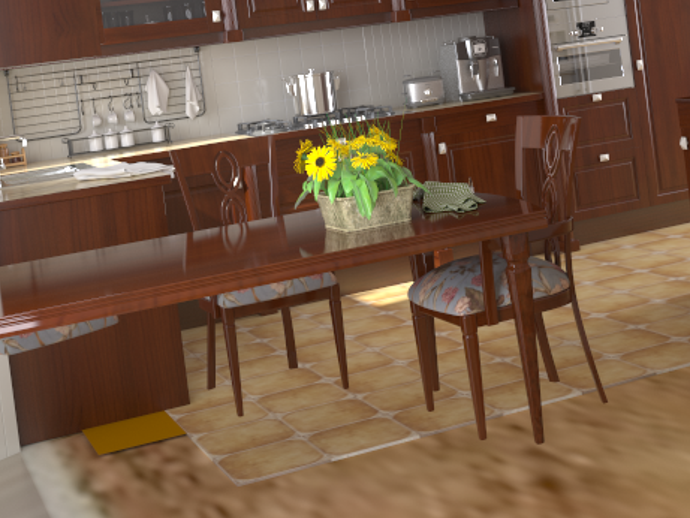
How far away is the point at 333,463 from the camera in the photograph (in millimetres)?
4013

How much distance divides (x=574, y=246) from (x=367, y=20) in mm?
1537

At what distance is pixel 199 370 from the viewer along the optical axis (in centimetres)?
534

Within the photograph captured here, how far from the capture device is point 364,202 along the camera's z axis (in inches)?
122

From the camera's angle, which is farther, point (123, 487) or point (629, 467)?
point (123, 487)

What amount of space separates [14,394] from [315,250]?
2011 mm

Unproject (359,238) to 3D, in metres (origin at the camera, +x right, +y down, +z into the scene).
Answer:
(0.03, -0.05, 3.07)

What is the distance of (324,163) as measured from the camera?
10.4 ft

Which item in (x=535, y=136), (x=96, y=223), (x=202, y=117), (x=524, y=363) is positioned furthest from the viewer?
(x=202, y=117)

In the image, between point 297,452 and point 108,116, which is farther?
point 108,116

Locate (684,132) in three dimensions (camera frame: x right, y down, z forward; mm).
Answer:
(1377, -502, 5277)

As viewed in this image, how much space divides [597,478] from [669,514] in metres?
0.33

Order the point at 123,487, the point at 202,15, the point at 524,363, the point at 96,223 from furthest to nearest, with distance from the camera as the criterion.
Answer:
the point at 202,15, the point at 96,223, the point at 123,487, the point at 524,363

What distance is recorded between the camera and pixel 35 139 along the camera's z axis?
250 inches

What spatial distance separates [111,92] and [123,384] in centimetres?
211

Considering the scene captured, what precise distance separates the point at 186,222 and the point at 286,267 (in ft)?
10.5

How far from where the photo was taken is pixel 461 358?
4925 mm

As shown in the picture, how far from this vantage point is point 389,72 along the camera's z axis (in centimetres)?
692

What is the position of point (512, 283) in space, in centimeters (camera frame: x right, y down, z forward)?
(40, 6, 316)

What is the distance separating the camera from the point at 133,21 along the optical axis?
599 cm

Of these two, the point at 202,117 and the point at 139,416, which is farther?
the point at 202,117

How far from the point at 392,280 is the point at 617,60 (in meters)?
1.65

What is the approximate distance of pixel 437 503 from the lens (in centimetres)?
356
